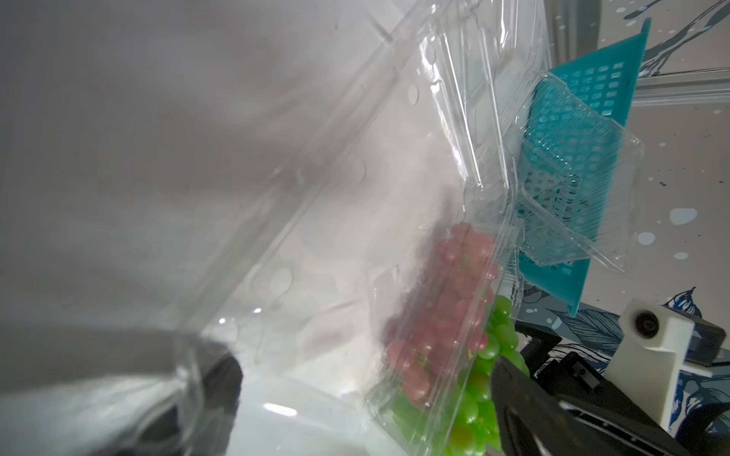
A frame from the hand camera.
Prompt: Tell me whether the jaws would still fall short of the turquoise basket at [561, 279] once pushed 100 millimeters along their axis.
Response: Yes.

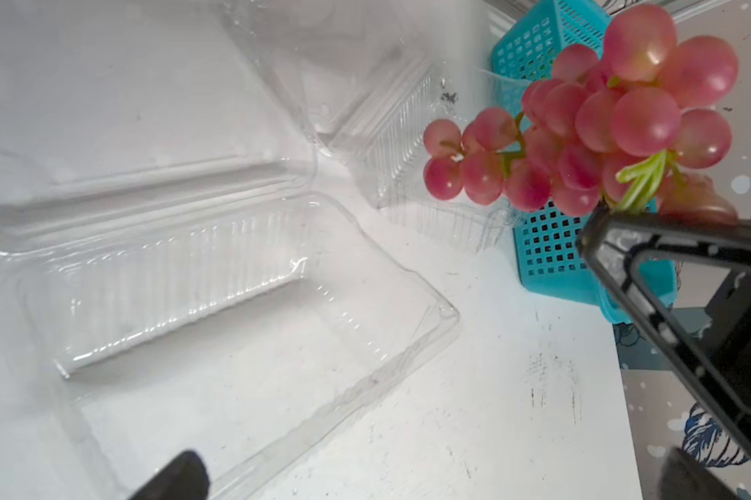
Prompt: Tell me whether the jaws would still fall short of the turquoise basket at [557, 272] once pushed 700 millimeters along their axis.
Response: No.

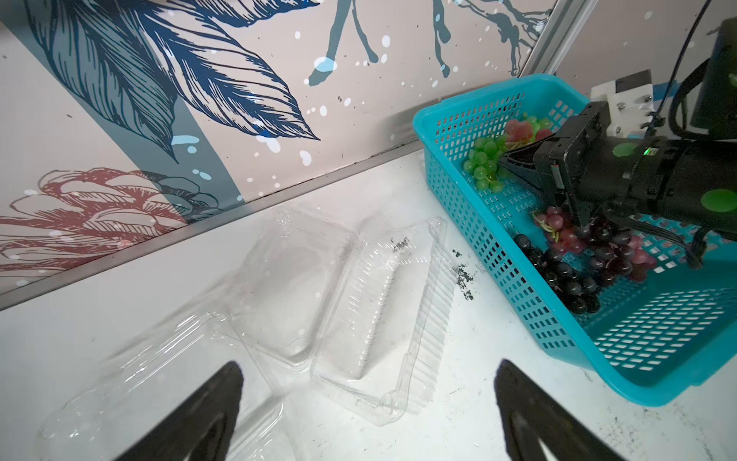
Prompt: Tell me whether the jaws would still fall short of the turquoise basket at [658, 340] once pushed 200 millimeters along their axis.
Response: No.

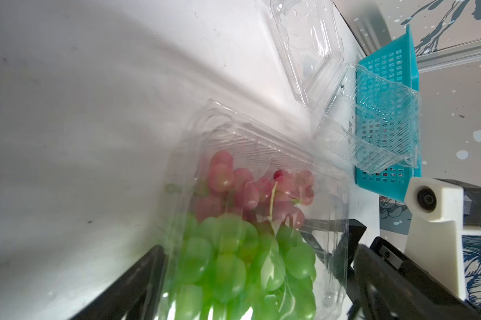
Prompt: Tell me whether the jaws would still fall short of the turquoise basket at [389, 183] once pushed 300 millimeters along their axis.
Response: No.

